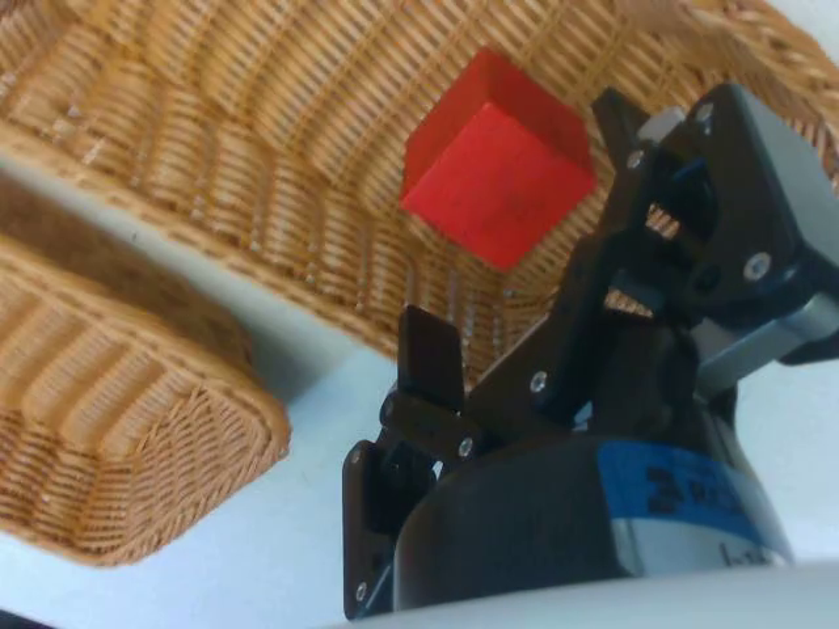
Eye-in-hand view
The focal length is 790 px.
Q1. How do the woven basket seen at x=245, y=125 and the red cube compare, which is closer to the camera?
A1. The red cube

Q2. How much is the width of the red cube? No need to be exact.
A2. 62 mm

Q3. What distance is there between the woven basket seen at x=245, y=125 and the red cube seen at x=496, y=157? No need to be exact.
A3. 112 mm

